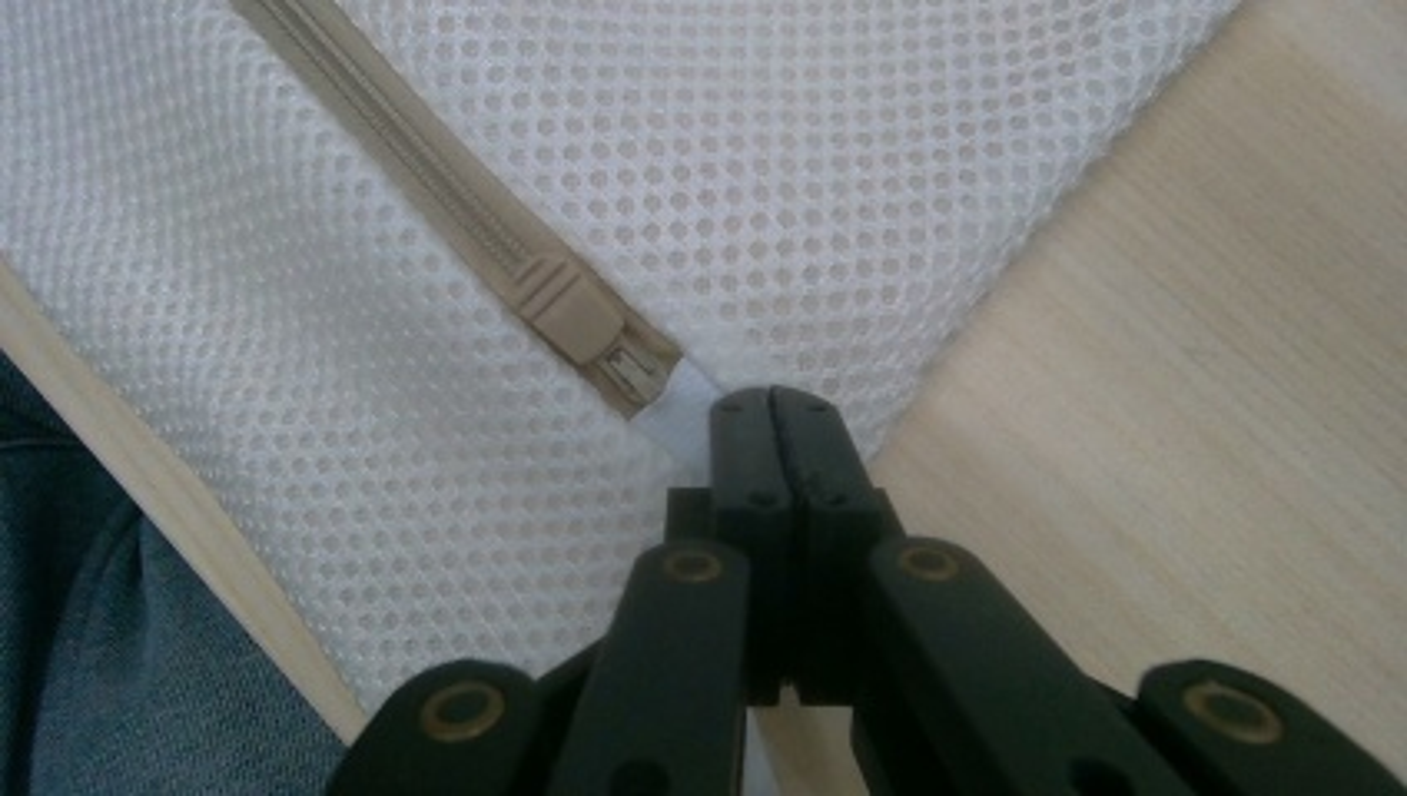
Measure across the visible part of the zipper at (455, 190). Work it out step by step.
Physical size: about 1.2 cm
Edge pixels: (429, 217), (483, 163)
Apparent size = sqrt((483 - 429)^2 + (217 - 163)^2) = 76 px
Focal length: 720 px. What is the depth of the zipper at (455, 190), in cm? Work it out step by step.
Depth = focal length * physical size / apparent size = 720 * 1.2 / 76 = 11.4 cm
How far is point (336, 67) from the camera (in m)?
0.118
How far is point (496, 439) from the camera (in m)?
0.115
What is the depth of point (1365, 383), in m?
0.106
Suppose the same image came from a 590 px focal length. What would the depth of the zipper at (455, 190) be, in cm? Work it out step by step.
Depth = focal length * physical size / apparent size = 590 * 1.2 / 76 = 9.3 cm
